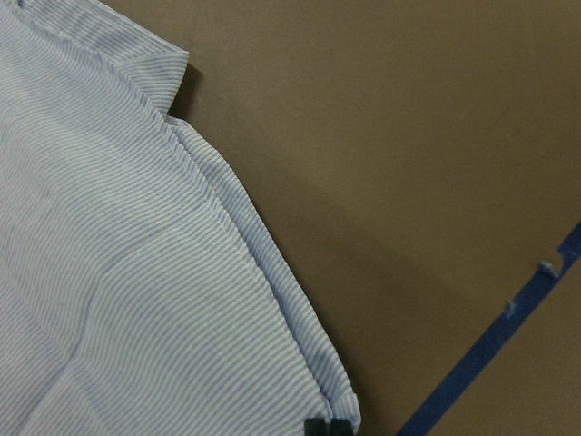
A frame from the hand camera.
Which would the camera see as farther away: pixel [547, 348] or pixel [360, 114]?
pixel [360, 114]
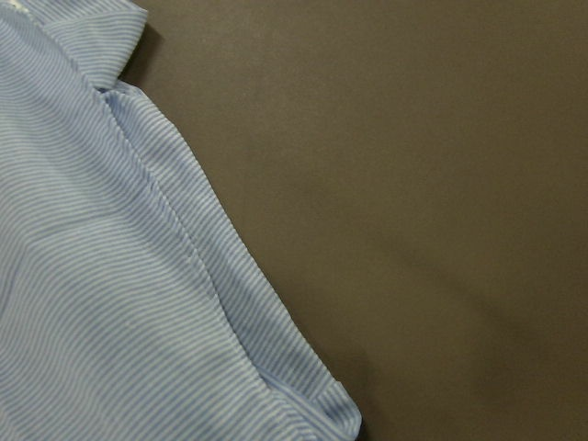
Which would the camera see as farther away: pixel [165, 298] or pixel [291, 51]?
pixel [291, 51]
